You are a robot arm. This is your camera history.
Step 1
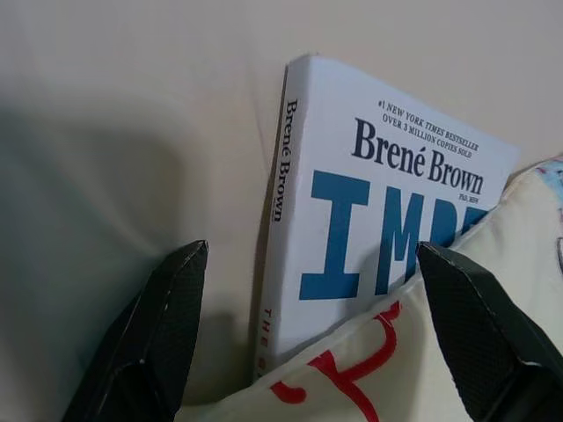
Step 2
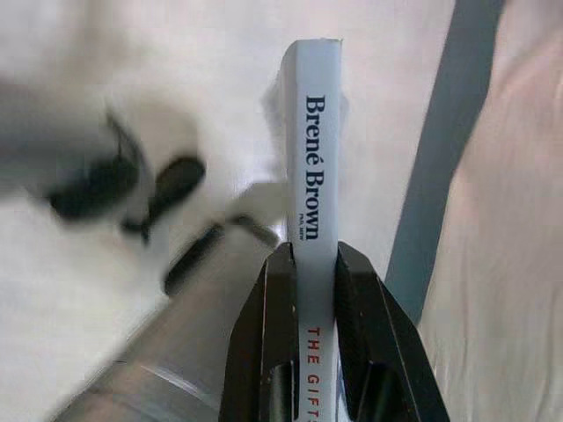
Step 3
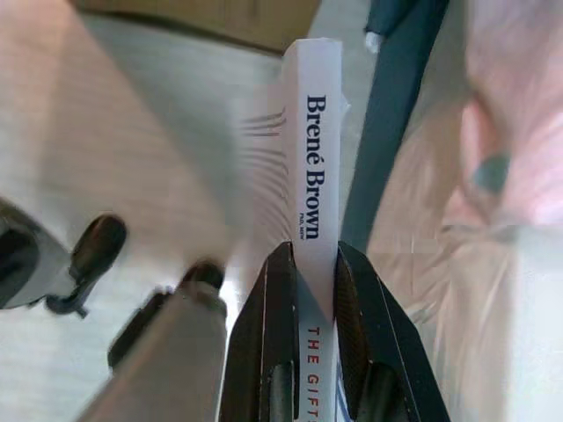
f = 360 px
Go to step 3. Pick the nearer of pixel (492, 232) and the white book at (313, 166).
white book at (313, 166)
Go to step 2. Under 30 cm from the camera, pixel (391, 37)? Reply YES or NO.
NO
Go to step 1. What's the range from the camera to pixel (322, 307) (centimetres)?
11.4
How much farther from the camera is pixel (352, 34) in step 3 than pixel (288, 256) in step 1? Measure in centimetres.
65.3
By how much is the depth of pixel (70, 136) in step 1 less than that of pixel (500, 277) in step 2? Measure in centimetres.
31.4
